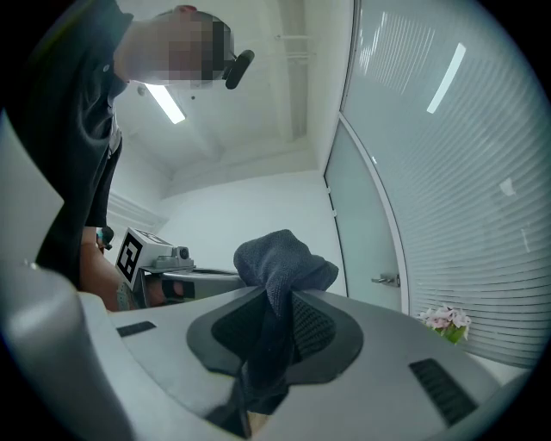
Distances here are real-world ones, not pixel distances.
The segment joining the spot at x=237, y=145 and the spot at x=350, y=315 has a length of 289.1 cm.
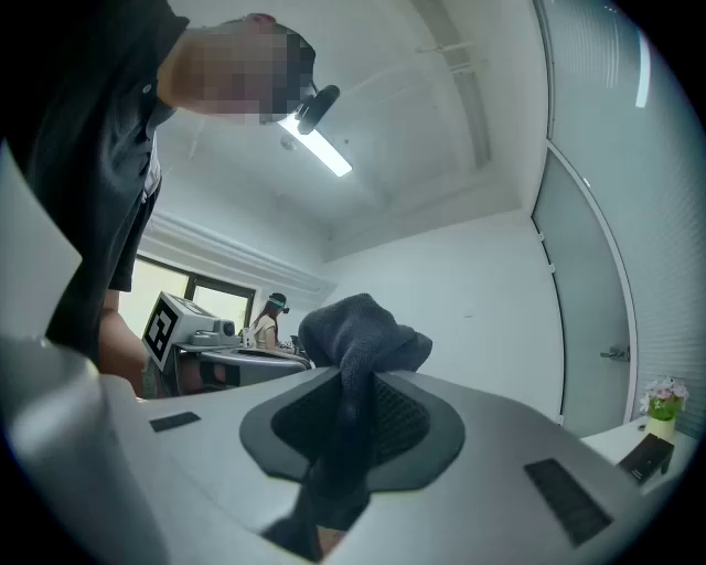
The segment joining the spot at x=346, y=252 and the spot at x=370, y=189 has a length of 109.6 cm.
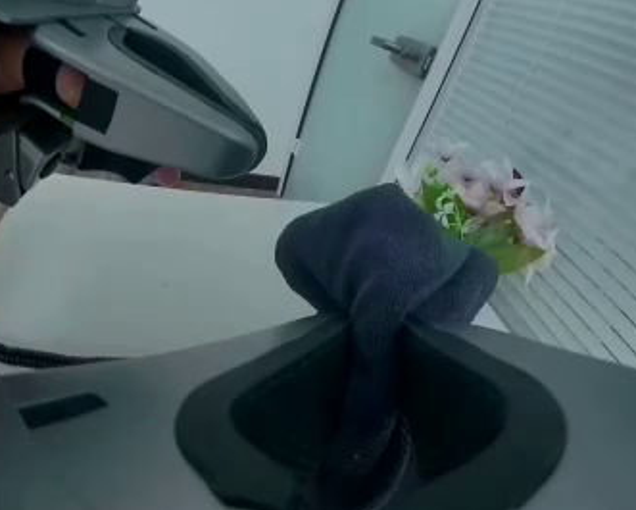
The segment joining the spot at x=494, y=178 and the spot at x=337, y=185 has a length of 73.5 cm.
